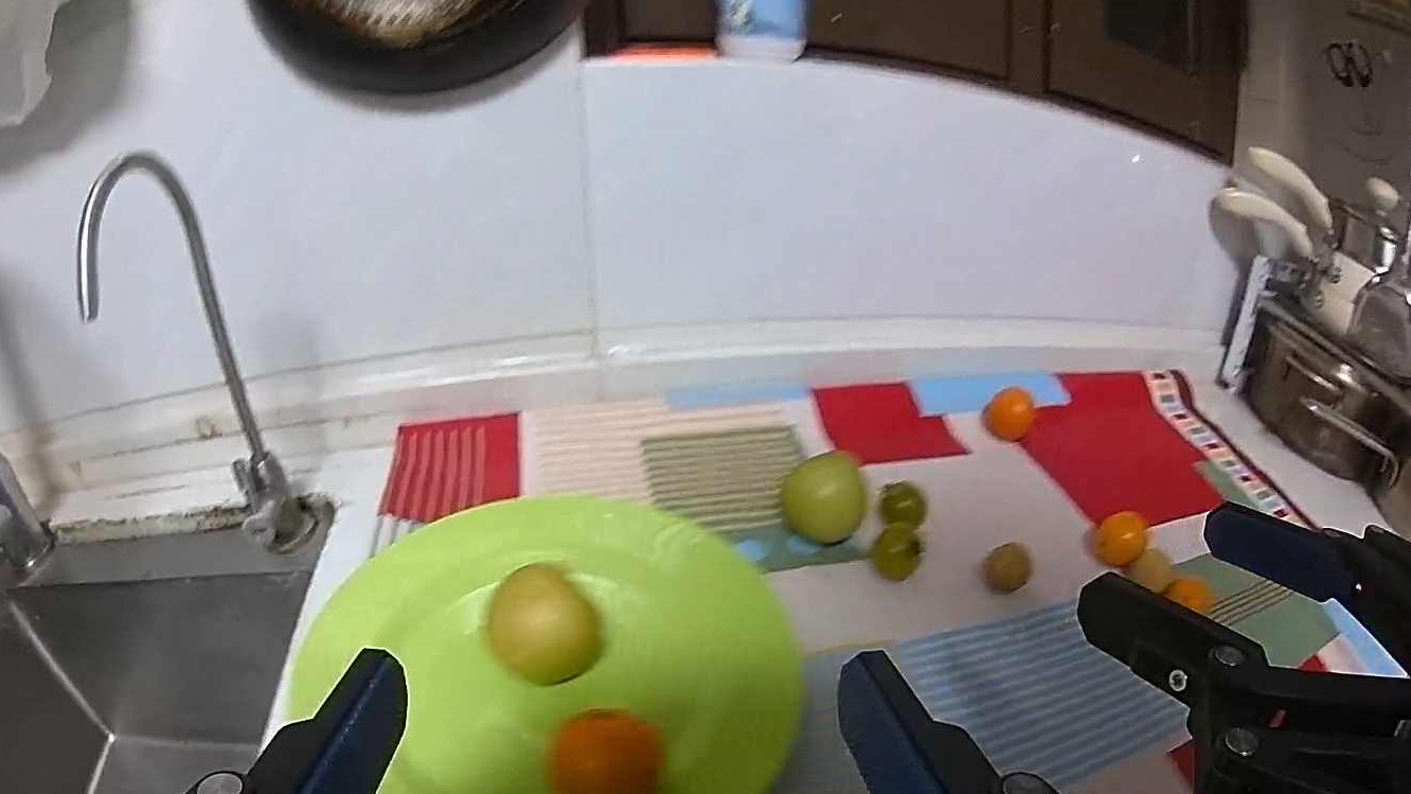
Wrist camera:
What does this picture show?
A kitchen counter beside a metal sink, with a green plate and various fruits on a colourful patchwork-patterned cloth, and black gripper fingers in the foreground.
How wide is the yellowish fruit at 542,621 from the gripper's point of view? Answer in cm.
4.7 cm.
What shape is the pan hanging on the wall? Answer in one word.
Round
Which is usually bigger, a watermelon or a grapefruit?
A watermelon
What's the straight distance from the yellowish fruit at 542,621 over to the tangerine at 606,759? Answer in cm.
6.4 cm.
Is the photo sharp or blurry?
The photo is somewhat blurry, with soft details on the fruit and the background.
